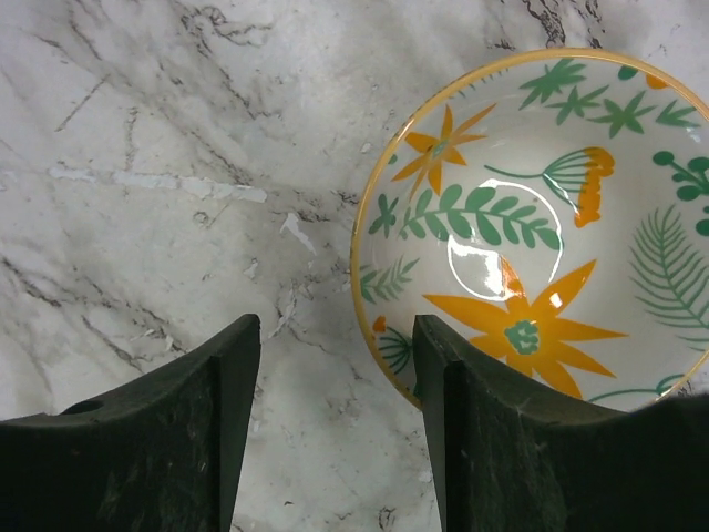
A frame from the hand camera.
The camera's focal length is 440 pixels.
[request] Which is more close to camera, the surface at 497,398 or the surface at 684,320? Use a full sentence.
[reply] For the surface at 497,398 versus the surface at 684,320, closer to the camera is the surface at 497,398.
[request] Could you estimate how far the surface at 425,420 is from the camera? Use a full sentence.
[reply] Along the camera's viewing axis, the surface at 425,420 is 12.9 cm out.
[request] dist the surface at 316,472 to the surface at 347,252? Reply in plain English.
[reply] Straight-line distance, the surface at 316,472 to the surface at 347,252: 10.6 cm.
